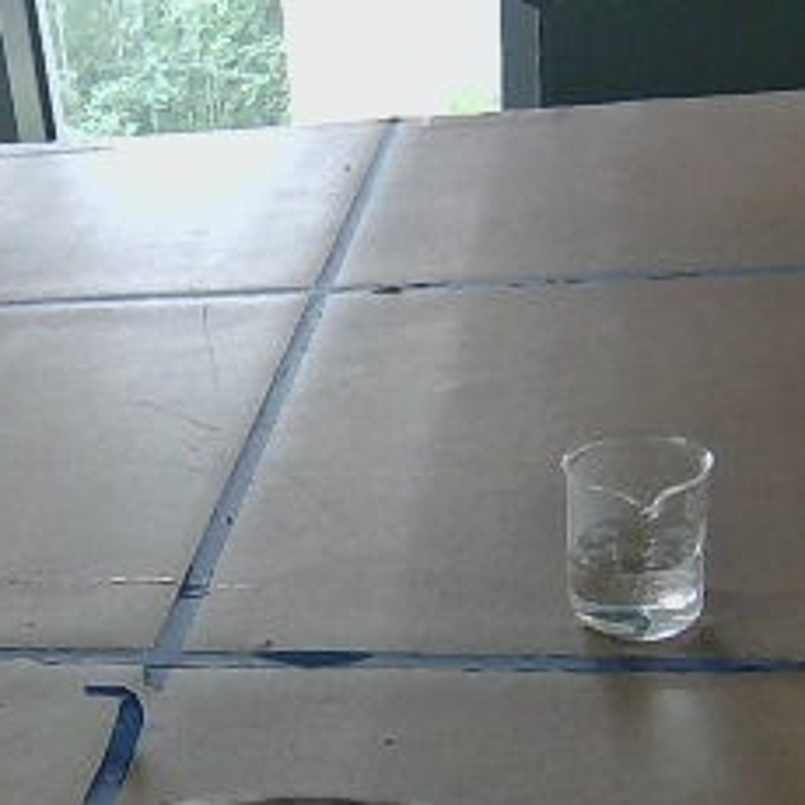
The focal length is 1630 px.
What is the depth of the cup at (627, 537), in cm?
53.5
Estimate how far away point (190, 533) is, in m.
0.678
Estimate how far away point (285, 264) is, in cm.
97.3
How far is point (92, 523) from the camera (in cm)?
69.9
